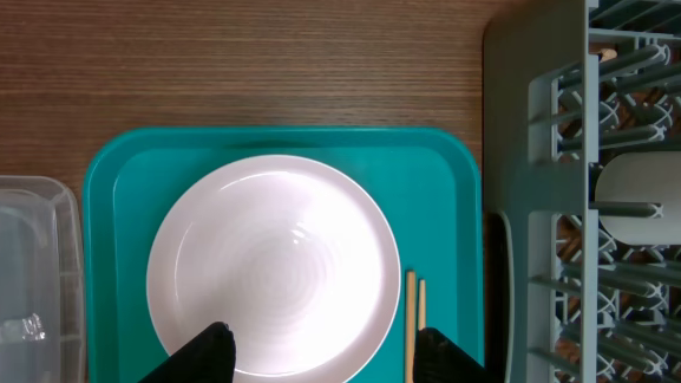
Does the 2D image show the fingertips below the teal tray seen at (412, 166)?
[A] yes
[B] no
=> A
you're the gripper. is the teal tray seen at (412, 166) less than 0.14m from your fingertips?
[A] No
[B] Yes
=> A
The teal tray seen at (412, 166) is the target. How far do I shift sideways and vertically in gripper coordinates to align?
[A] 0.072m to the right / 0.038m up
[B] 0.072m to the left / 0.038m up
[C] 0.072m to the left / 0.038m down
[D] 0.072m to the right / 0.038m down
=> D
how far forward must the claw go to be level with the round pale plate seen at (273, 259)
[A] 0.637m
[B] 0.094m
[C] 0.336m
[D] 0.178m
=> D
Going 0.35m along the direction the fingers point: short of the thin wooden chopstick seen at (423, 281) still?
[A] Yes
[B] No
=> B
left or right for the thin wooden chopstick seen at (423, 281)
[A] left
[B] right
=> B
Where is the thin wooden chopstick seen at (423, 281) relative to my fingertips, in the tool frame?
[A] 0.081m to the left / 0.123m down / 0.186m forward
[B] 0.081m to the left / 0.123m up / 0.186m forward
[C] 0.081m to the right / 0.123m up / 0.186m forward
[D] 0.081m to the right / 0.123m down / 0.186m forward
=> D
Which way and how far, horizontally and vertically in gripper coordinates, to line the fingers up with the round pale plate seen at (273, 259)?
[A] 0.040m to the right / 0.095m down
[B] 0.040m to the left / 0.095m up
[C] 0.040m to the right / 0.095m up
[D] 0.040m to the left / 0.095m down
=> D
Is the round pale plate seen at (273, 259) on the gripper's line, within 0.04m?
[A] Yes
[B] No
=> B
